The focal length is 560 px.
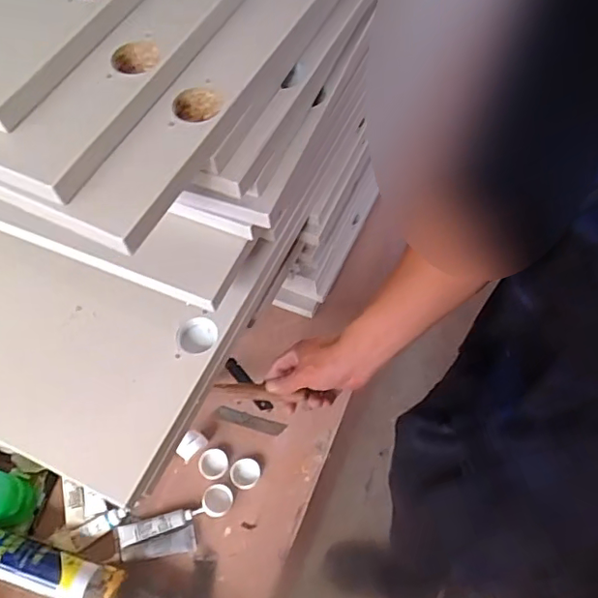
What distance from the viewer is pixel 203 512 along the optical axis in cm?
70.0

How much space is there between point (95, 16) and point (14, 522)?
58.0 centimetres

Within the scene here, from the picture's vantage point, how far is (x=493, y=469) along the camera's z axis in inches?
18.07

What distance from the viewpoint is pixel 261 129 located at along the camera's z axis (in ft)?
1.376

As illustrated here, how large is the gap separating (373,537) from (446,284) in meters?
1.092

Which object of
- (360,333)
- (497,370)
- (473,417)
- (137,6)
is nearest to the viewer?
(137,6)

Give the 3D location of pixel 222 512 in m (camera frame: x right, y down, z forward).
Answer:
(-0.097, 0.269, 0.701)

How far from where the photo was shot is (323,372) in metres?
0.610

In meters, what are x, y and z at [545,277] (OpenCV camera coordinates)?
(0.145, -0.013, 0.327)

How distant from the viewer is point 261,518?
0.695 meters

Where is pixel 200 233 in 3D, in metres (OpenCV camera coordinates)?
(-0.085, -0.057, 0.483)

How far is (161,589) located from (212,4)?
60.6cm

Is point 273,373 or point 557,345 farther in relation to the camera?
point 273,373

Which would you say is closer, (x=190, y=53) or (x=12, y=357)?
(x=190, y=53)

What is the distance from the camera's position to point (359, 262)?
2.647ft

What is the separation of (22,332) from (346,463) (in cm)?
111.1

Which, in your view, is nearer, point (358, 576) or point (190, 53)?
point (190, 53)

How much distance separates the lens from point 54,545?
661 millimetres

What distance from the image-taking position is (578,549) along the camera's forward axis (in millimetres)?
400

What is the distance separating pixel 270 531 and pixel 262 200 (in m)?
0.437

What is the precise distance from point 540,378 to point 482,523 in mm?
192

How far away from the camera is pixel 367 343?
575 mm

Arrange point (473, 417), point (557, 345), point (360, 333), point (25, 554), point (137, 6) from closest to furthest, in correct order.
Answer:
point (557, 345)
point (137, 6)
point (473, 417)
point (360, 333)
point (25, 554)
